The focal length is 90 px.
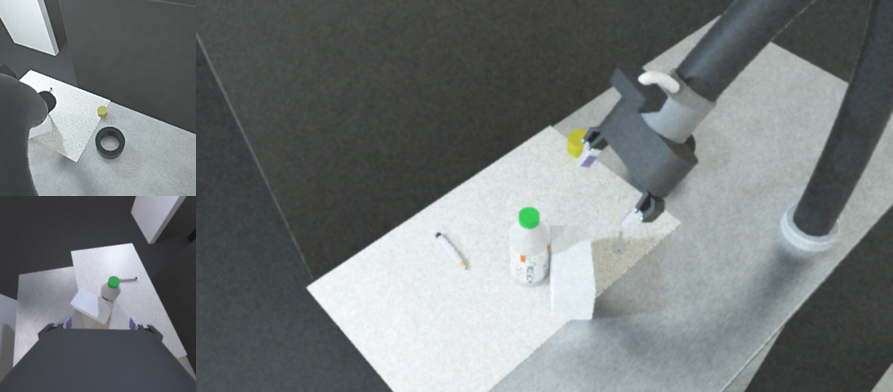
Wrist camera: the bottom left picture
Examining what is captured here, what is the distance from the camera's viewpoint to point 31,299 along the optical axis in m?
0.35

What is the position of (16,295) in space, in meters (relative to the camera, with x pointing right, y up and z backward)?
(-0.857, -0.019, -1.011)

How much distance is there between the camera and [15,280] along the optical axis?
1.07 m

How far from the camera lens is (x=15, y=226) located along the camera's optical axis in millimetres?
1384

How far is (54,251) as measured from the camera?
1251 millimetres

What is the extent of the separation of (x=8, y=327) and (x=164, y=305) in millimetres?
1031

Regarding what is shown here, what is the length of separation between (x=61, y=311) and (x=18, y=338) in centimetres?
14.8

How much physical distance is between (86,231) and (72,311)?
4.843ft

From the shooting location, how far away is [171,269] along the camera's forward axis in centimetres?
60.4

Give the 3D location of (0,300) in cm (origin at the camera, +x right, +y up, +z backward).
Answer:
(-50.3, -3.3, -49.7)

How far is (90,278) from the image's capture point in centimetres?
39.5

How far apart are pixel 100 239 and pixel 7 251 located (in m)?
1.22

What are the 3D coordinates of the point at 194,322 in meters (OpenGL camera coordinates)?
(0.571, -0.171, -0.532)

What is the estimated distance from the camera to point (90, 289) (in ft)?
1.24

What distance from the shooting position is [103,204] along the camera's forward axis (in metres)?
1.69

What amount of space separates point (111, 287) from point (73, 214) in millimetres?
1907

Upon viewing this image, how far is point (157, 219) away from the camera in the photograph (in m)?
1.15
